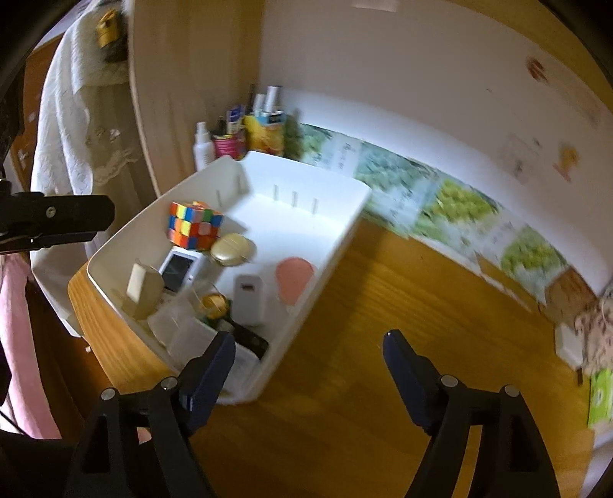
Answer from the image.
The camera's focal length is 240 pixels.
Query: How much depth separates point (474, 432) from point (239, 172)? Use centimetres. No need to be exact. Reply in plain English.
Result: Depth difference is 19 cm.
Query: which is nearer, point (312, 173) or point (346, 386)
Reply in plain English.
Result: Point (346, 386) is nearer the lens.
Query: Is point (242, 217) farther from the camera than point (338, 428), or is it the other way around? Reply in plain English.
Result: Point (242, 217) is further away.
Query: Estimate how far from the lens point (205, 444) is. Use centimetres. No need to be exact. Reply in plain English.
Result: Roughly 17 cm.
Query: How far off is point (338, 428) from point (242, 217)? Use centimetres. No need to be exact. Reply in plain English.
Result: That's roughly 33 cm.
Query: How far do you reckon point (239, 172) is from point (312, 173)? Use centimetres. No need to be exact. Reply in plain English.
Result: Just about 14 cm.
